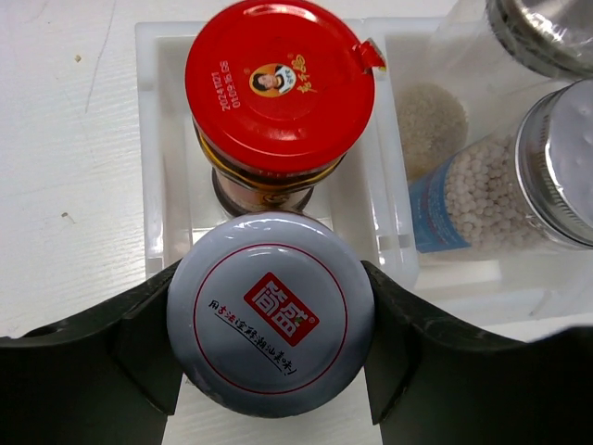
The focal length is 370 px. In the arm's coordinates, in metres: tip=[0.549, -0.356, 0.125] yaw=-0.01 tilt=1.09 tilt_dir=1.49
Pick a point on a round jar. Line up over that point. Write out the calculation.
Round jar: at (281, 82)
Spot straight below the gripper: (276, 266)
Offset right in the image ≈ -0.003 m
Offset up in the image ≈ 0.057 m
Image right, in the arm's axes = (cos(yaw), sin(yaw)) = (cos(-0.01), sin(-0.01)) = (1.000, -0.010)
Image up, in the arm's axes = (-sin(yaw), cos(yaw)) = (0.010, 1.000)
Move = offset right · image right + offset up · image up = -0.003 · (1.000, -0.010) + 0.057 · (0.010, 1.000) = (-0.002, 0.057) m
Goal = tip + move = (0.549, -0.356) + (-0.002, 0.057) = (0.547, -0.299) m
Distance to move = √((-0.002)² + 0.057²) = 0.057 m
Lined up to begin with (within 0.02 m)? 0.057 ≥ 0.02, so no
